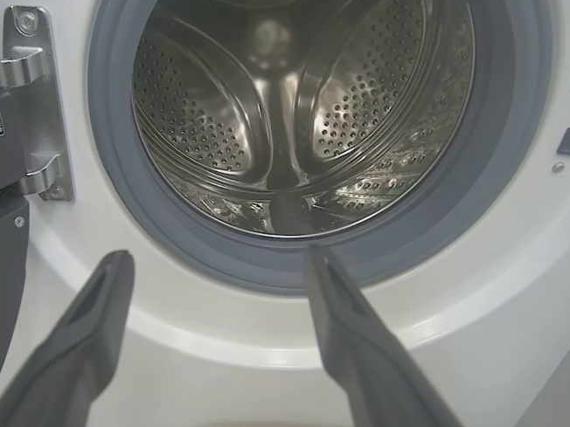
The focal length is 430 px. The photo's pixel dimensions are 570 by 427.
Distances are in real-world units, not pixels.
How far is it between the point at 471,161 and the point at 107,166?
0.949ft

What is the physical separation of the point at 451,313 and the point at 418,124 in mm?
326

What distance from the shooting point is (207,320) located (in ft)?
1.29

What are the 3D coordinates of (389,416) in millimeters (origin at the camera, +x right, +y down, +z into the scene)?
(15, 29, 67)

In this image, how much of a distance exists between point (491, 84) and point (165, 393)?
0.39 m

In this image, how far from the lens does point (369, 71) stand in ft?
2.07

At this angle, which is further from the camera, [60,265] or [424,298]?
[424,298]

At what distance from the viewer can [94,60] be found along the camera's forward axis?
25.4cm

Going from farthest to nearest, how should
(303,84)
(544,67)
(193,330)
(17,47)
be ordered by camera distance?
(303,84)
(193,330)
(544,67)
(17,47)

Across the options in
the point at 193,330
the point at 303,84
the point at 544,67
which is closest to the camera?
the point at 544,67

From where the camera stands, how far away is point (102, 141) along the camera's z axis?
0.934 ft

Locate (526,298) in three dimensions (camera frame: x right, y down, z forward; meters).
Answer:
(0.208, 0.073, 0.402)

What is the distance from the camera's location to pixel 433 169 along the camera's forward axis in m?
0.42

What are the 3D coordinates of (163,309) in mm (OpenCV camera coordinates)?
(-109, 86, 379)

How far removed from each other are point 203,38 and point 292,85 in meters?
0.14

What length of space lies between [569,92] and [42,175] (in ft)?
1.22

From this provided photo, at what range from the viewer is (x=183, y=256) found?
350 mm

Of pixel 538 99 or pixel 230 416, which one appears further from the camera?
pixel 230 416

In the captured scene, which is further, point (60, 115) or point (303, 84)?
point (303, 84)

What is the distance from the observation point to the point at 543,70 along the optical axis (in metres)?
0.31

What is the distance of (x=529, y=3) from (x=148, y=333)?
14.85 inches

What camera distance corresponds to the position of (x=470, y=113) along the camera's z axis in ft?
1.22

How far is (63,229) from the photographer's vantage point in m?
0.32
